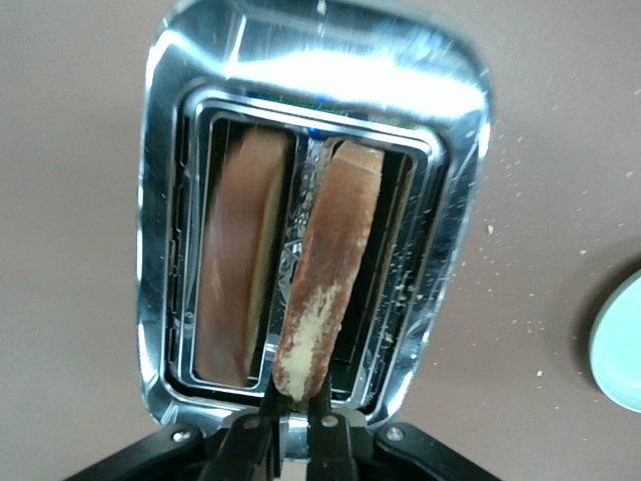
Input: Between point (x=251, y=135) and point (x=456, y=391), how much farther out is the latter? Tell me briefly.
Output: by 0.273 m
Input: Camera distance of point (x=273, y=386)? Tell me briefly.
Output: Depth: 0.143 m.
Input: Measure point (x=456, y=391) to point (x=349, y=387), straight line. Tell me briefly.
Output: The distance is about 0.276 m.
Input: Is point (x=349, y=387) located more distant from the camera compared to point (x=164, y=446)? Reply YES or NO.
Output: YES
